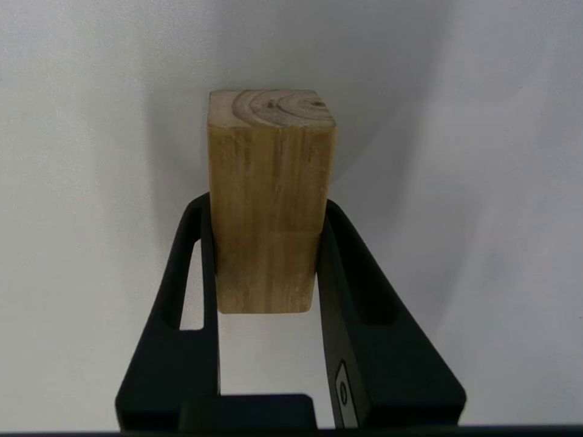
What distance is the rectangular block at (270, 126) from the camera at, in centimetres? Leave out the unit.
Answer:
8.5
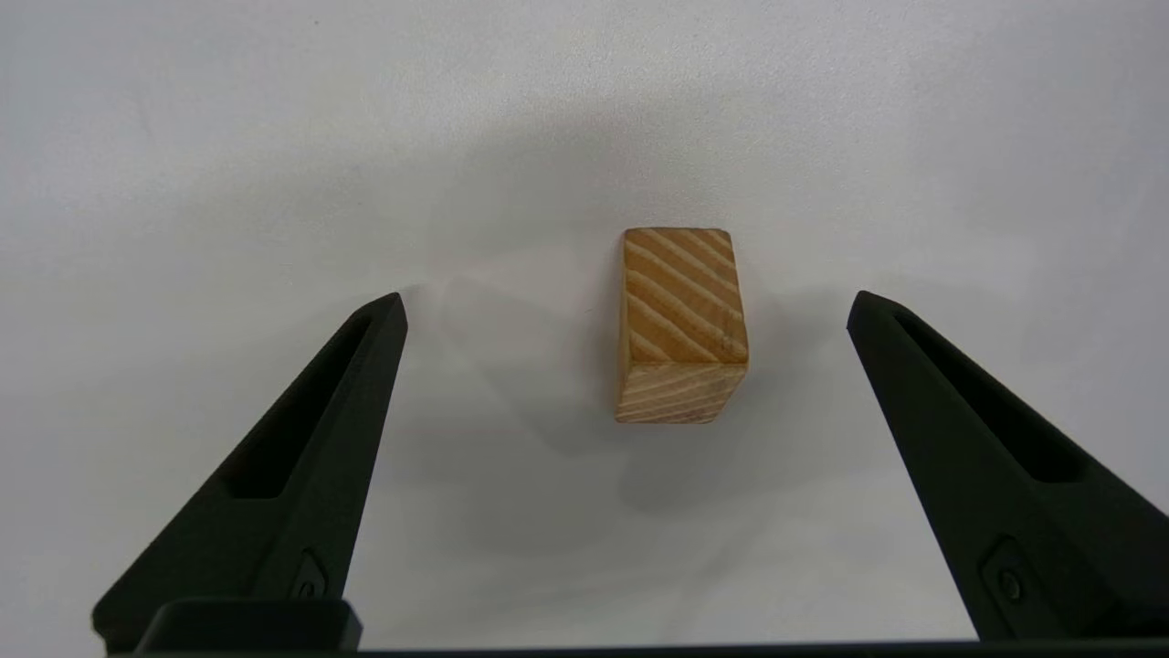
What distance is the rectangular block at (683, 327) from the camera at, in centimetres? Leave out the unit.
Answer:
12.1
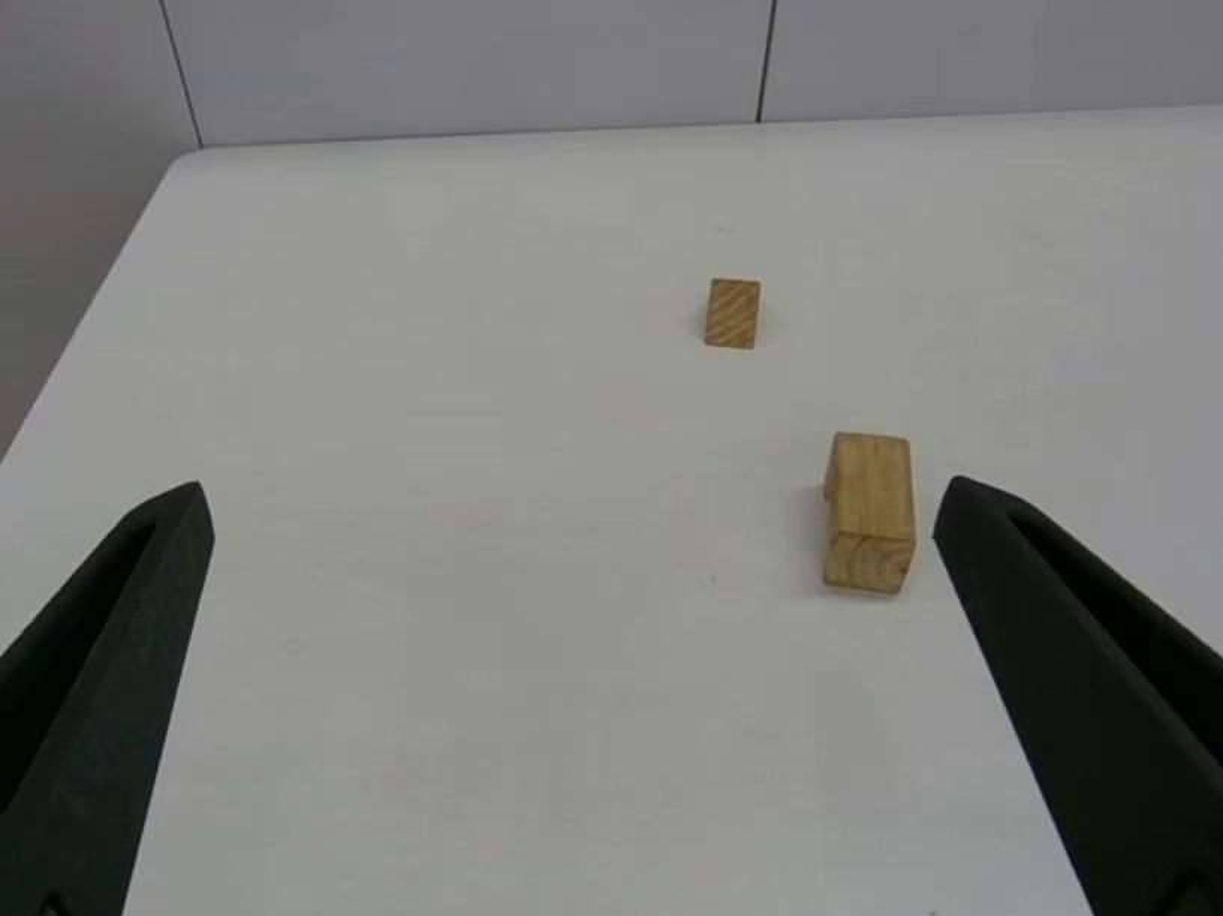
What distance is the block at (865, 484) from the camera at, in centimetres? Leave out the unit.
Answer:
37.6
